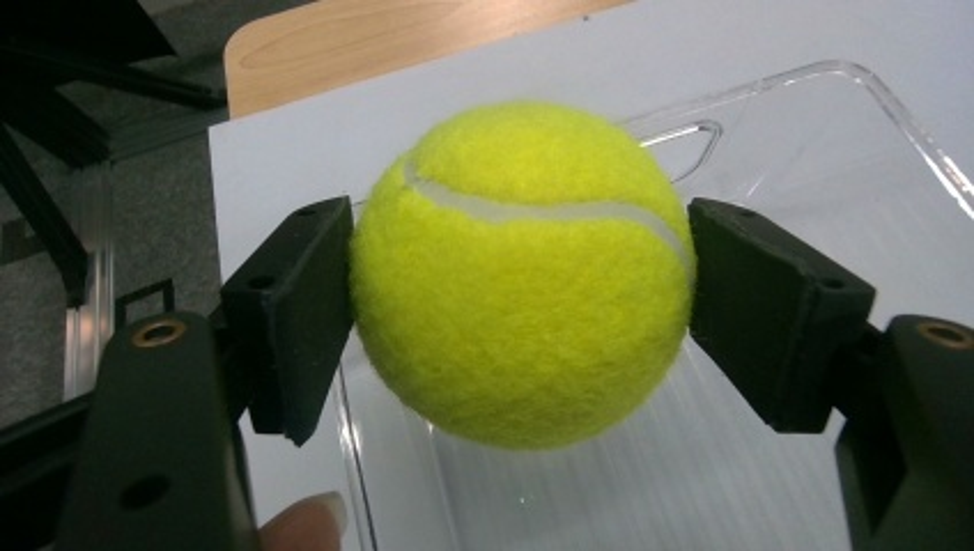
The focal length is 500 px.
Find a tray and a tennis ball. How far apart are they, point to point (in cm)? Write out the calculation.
Tray: pixel (802, 145), depth: about 21.0 cm
Tennis ball: pixel (522, 246), depth: about 6.3 cm
Difference across the image: about 13.9 cm
Depth difference = 21.0 - 6.3 = 14.7 cm
Total distance = sqrt(difference across the image^2 + depth difference^2) = sqrt(13.9^2 + 14.7^2) = 20.2 cm
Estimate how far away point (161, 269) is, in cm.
100.6
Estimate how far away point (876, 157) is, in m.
0.20
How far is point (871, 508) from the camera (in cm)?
6.2
